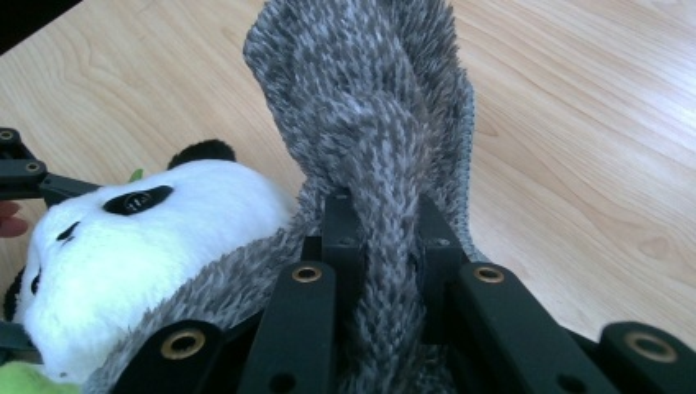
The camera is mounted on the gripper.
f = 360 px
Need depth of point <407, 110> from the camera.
Approximately 0.092 m.
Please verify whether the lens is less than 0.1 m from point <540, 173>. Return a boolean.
False
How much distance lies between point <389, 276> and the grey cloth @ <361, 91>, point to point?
Approximately 0.048 m.
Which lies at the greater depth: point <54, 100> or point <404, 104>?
Point <54, 100>.
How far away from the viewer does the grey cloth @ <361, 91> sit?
Approximately 0.093 m.
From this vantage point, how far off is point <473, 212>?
Approximately 0.213 m.
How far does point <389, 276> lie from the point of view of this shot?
Approximately 0.079 m.
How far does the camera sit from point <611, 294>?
Approximately 0.185 m.
